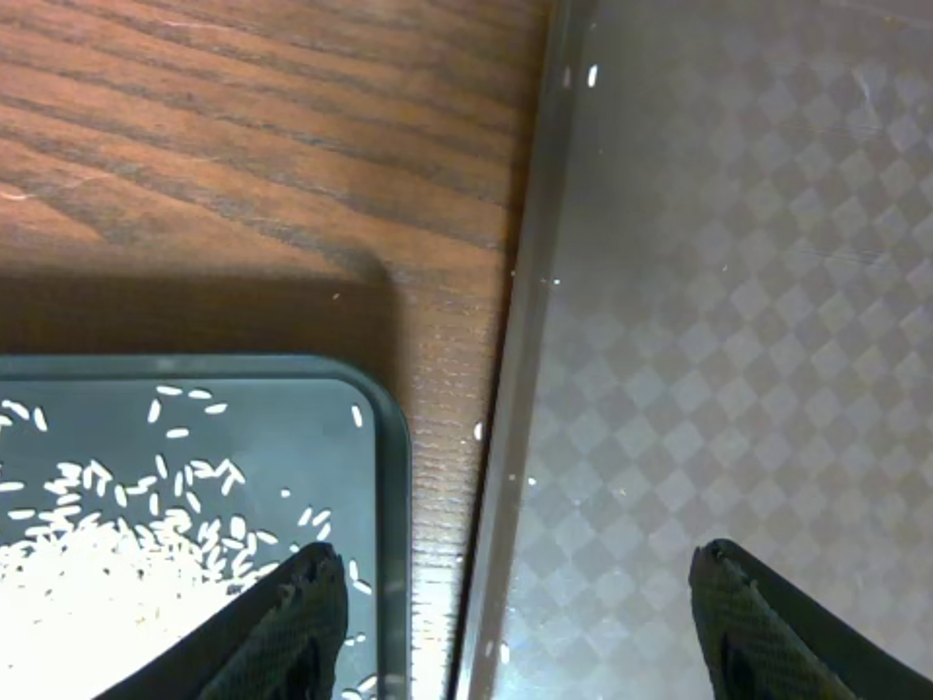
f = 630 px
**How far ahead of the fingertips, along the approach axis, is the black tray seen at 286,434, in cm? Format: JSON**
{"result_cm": 9.5}

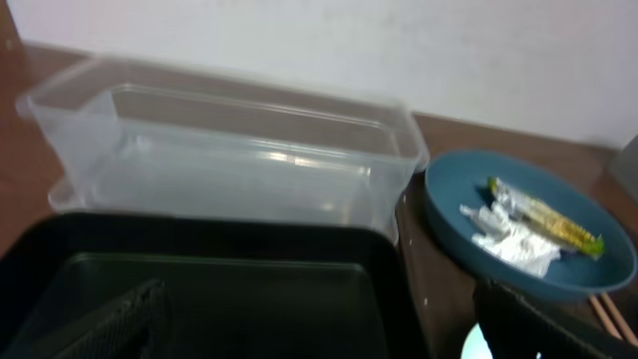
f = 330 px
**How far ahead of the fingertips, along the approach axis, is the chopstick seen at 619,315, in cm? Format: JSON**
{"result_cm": 14.1}

